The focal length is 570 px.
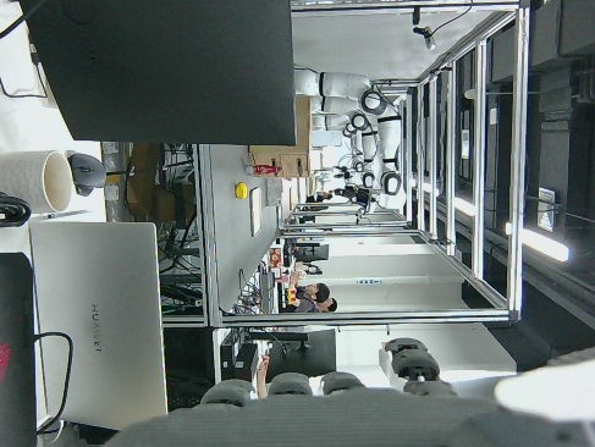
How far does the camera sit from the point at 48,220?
2.784ft

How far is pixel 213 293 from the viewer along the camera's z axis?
177.9 cm

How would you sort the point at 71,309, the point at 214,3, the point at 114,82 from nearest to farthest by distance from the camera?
the point at 214,3
the point at 114,82
the point at 71,309

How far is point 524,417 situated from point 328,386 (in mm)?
80

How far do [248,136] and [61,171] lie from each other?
246mm

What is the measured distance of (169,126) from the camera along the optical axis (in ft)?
2.592

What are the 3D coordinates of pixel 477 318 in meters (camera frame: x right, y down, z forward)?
(0.549, 0.289, 1.712)

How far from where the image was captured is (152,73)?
720 mm

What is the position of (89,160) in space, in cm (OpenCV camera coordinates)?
(-30.6, -9.2, 84.5)

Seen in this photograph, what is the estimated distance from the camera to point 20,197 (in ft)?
2.270

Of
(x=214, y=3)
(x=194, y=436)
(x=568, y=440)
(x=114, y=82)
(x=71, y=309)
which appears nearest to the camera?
(x=568, y=440)

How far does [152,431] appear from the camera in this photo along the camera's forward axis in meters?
0.105

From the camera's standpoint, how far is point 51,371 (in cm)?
87.9

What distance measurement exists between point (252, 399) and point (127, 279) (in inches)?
29.34

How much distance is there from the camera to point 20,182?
0.700m

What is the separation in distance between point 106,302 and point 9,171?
0.239m

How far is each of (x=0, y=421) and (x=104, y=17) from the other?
1.649 feet

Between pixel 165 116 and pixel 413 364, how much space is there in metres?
0.662

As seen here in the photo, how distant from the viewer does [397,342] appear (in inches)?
7.68

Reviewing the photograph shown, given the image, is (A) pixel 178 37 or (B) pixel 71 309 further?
(B) pixel 71 309

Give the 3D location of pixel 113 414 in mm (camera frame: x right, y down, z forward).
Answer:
(-291, 302, 883)

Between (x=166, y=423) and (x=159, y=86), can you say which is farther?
(x=159, y=86)

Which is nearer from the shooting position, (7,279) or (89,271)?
(7,279)
